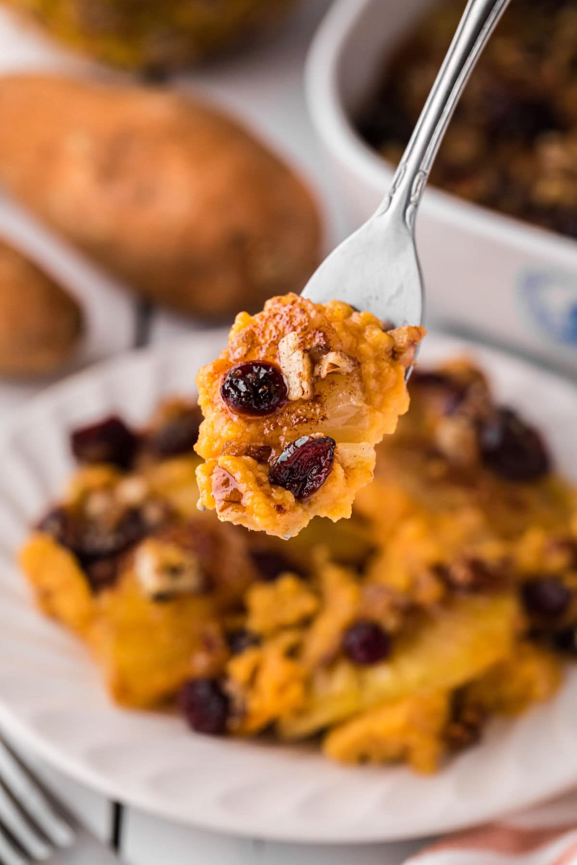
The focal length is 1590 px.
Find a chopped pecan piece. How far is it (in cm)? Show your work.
Pixel: (167, 569)
Edges: (134, 555), (204, 586)
Size in pixels = √((204 - 134)² + (586 - 555)²) = 77 px
Physical size ≈ 1.5 cm
Distance = focal length × physical size / size in pixels = 1590 × 1.5 / 77 = 31.0 cm
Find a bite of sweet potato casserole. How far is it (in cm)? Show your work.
Pixel: (298, 412)
Edges: (228, 521), (362, 313)
Size in pixels = √((362 - 228)² + (521 - 313)²) = 247 px
Physical size ≈ 3.8 cm
Distance = focal length × physical size / size in pixels = 1590 × 3.8 / 247 = 24.5 cm
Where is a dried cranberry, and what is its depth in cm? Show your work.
Pixel: (512, 447)
Edges: (486, 420), (541, 476)
Size in pixels = √((541 - 486)² + (476 - 420)²) = 78 px
Physical size ≈ 1.7 cm
Distance = focal length × physical size / size in pixels = 1590 × 1.7 / 78 = 34.7 cm
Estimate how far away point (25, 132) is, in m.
0.441
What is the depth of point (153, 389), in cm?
38.5
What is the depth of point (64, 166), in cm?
43.3
